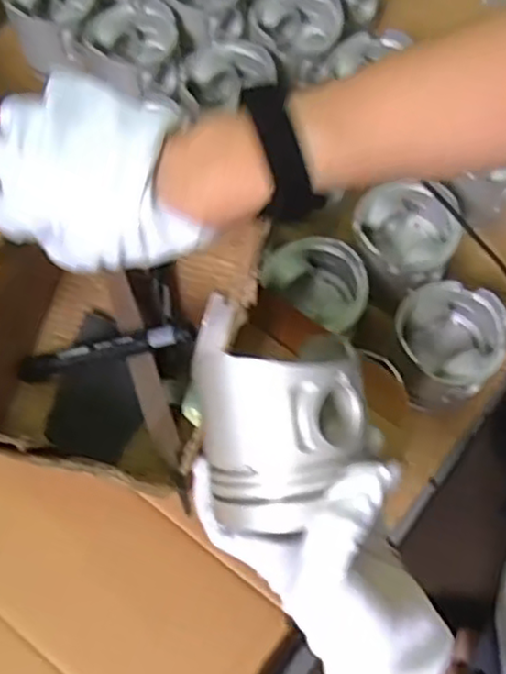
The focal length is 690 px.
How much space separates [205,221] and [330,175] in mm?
67

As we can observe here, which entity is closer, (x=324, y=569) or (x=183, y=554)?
(x=324, y=569)

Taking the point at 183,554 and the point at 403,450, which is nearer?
the point at 183,554

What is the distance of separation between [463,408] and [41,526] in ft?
1.241

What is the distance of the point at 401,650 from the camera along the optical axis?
1.097 feet

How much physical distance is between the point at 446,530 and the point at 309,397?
2.972 feet

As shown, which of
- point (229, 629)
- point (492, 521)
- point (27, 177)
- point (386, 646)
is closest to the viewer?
point (386, 646)

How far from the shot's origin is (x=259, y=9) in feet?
2.332

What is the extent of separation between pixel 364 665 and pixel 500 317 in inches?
13.19

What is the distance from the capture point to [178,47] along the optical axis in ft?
2.320

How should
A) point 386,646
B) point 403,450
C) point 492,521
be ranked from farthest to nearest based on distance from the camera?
point 492,521, point 403,450, point 386,646

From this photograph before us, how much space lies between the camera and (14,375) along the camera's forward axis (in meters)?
0.502

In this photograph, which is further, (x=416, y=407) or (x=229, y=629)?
(x=416, y=407)

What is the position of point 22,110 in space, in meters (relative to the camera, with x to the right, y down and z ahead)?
(-0.126, -0.124, 0.384)

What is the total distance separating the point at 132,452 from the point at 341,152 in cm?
26.9

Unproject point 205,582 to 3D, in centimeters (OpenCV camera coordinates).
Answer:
(-3.2, 16.7, 47.0)

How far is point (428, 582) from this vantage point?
1145 mm

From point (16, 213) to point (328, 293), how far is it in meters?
0.334

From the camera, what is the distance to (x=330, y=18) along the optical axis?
741 millimetres

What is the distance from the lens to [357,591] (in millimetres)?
336

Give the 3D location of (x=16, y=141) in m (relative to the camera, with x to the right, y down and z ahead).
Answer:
(-0.125, -0.104, 0.373)

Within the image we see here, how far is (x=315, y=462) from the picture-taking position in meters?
0.350

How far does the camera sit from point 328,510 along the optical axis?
13.34 inches
